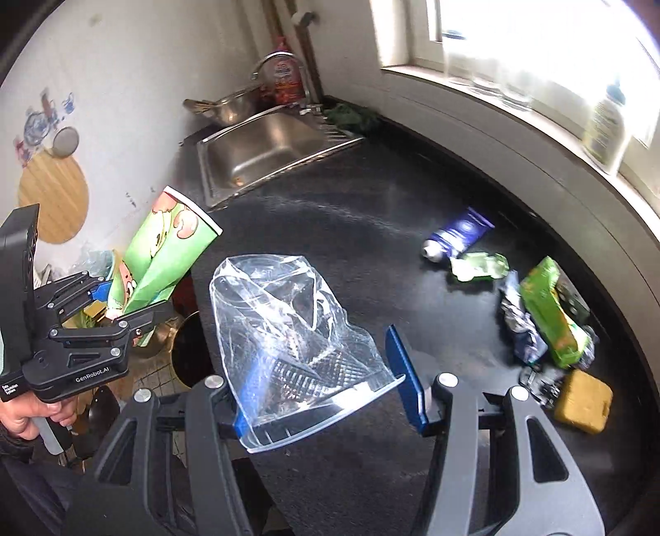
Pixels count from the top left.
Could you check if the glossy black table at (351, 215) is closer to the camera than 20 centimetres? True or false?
False
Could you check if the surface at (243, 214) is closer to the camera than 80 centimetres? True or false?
True
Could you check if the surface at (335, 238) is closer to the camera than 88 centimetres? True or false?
True
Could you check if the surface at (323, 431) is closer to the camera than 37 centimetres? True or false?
True
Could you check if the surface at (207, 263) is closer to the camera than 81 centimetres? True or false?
True
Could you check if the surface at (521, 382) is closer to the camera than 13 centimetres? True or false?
False
